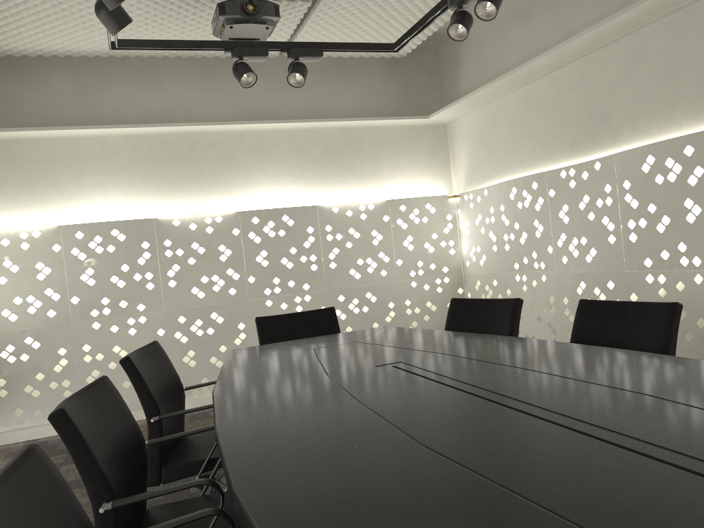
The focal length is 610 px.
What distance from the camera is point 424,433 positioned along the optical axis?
3.89 ft

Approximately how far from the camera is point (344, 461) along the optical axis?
107 centimetres

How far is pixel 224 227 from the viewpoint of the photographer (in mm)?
4423

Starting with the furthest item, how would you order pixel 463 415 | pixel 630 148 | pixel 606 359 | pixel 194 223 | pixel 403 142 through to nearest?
pixel 403 142 → pixel 194 223 → pixel 630 148 → pixel 606 359 → pixel 463 415

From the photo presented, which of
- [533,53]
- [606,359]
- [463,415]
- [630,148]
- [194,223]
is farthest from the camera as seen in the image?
[194,223]

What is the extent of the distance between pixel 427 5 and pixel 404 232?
1744mm

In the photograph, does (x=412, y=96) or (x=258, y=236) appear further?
(x=412, y=96)

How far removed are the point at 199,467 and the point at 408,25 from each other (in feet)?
10.4

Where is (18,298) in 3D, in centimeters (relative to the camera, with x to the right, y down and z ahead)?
(-224, 23, 409)

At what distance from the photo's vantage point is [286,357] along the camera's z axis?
2.28m

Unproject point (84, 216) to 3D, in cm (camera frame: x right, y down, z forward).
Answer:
(-186, -33, 424)

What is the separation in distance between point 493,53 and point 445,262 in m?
1.65

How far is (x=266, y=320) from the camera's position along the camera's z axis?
9.89 feet

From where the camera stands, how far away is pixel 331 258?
15.8ft

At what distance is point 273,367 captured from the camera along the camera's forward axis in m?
2.10

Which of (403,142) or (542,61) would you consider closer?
(542,61)

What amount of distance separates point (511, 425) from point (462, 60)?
4.18 m

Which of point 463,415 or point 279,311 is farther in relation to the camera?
point 279,311

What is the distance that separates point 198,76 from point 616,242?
3105mm

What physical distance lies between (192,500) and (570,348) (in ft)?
3.95

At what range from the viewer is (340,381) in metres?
1.76

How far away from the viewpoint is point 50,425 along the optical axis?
4.14m

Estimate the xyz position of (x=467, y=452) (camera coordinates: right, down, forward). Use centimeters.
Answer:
(20, 33, 106)
